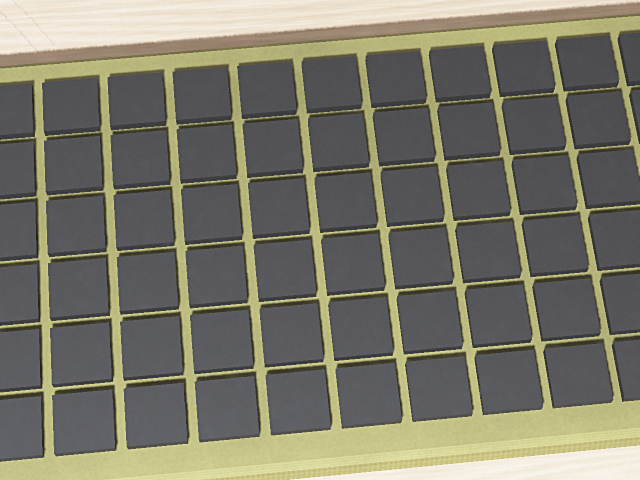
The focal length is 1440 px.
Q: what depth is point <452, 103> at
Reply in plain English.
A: I'd estimate 42.3 cm.
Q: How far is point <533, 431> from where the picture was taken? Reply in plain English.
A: That's 38.5 cm.
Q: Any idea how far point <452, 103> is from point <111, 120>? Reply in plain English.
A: About 9.9 cm apart.
